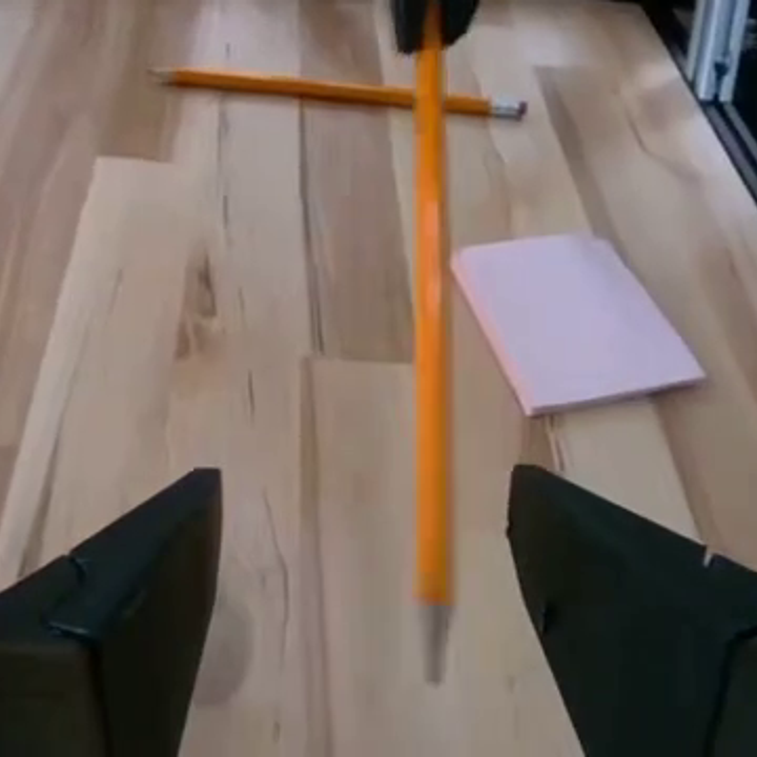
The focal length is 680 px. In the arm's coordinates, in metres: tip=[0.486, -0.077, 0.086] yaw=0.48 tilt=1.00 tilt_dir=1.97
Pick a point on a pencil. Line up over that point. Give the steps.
Pencil: pixel (181, 76)
Spot straight below the gripper: (310, 671)
Error right in the image ≈ -0.065 m
Error up in the image ≈ 0.269 m
Image right, in the arm's axes = (cos(yaw), sin(yaw)) = (cos(0.48), sin(0.48)) = (0.887, 0.462)
Image up, in the arm's axes = (-sin(yaw), cos(yaw)) = (-0.462, 0.887)
Move = error right · image right + error up · image up = -0.065 · (0.887, 0.462) + 0.269 · (-0.462, 0.887) = (-0.182, 0.209) m
Target = tip + move = (0.486, -0.077) + (-0.182, 0.209) = (0.304, 0.132) m
Distance to move = √((-0.182)² + 0.209²) = 0.277 m
Already lined up (within 0.02 m)? 0.277 ≥ 0.02, so no
